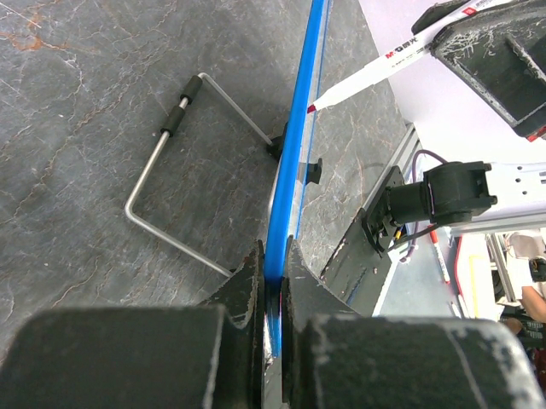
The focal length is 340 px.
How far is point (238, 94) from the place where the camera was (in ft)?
1.108

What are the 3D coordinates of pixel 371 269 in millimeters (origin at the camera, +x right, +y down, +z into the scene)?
(134, 93, 480)

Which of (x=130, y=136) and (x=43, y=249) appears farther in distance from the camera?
(x=130, y=136)

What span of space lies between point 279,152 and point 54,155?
0.214 meters

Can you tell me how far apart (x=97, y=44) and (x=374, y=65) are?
19.6cm

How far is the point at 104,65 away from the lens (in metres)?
0.236

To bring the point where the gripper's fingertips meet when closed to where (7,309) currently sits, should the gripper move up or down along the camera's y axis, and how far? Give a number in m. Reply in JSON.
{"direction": "down", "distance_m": 0.035}

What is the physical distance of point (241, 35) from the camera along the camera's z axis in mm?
358

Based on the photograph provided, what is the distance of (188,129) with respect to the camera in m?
0.281

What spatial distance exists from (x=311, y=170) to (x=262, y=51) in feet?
0.485

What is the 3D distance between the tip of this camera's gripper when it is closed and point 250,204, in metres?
0.176

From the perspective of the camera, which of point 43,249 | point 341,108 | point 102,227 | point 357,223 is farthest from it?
point 341,108

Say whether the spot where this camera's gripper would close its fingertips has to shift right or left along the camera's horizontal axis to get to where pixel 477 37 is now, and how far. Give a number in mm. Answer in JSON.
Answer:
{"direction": "right", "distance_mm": 90}

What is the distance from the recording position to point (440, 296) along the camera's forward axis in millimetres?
695

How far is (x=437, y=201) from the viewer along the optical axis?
472 mm

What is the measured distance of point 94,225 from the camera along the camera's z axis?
0.695 feet

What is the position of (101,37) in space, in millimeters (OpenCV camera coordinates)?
(-127, -121, 237)

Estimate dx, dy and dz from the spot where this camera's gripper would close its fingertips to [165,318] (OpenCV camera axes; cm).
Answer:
(-1.0, -0.7, -11.3)

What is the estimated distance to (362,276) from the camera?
458mm

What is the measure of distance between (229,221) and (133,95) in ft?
0.416

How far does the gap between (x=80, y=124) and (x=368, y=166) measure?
0.432 m

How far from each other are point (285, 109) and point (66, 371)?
0.387 meters

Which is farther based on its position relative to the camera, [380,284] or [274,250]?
[380,284]

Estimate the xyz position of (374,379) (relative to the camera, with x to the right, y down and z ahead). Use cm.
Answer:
(0.9, 1.6, 3.1)

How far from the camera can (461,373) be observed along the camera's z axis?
30mm

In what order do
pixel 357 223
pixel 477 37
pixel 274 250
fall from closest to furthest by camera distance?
pixel 274 250
pixel 477 37
pixel 357 223

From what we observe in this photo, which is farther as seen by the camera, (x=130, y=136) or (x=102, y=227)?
(x=130, y=136)
